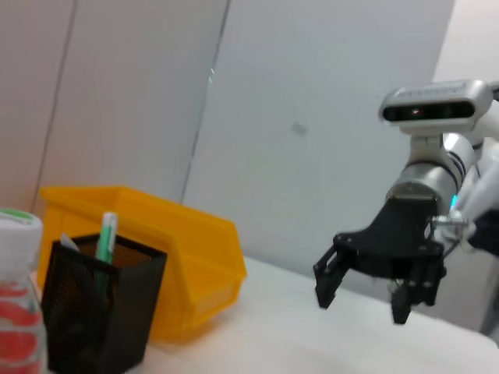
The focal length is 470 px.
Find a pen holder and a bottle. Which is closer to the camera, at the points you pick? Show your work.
Pen holder: pixel (97, 311), depth ≈ 38.2 cm
Bottle: pixel (19, 305), depth ≈ 21.0 cm
Compare the depths: 21.0 < 38.2
Closer: bottle
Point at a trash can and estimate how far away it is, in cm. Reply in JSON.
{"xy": [179, 265], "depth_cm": 46.2}
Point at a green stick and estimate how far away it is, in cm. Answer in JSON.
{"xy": [106, 241], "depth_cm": 44.3}
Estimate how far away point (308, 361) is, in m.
0.54
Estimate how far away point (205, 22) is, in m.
0.83
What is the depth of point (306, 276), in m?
0.90
